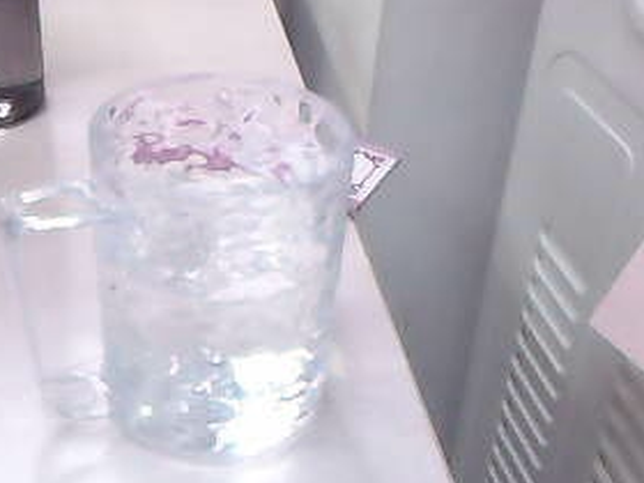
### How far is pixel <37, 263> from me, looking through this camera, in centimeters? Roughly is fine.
about 40 cm

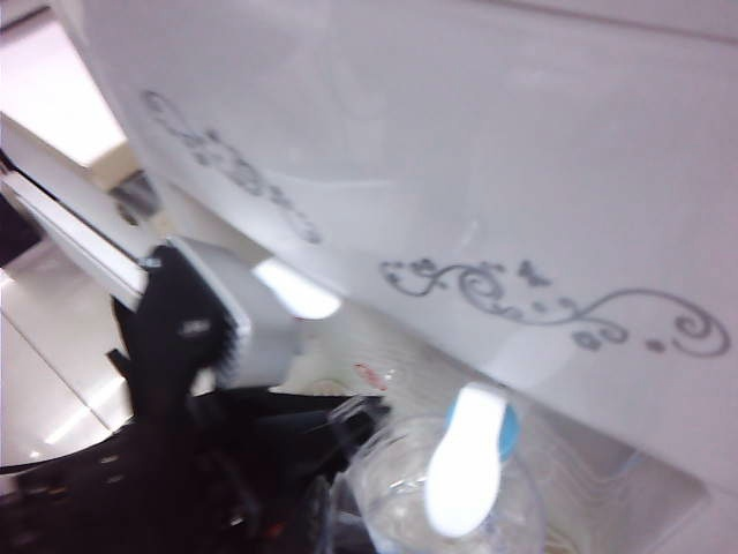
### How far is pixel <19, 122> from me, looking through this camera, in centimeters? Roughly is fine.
about 40 cm

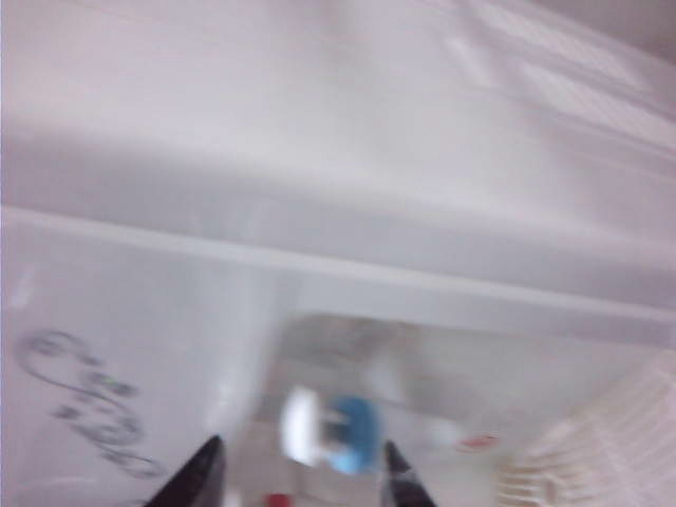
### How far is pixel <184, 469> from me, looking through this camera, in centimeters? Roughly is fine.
about 8 cm

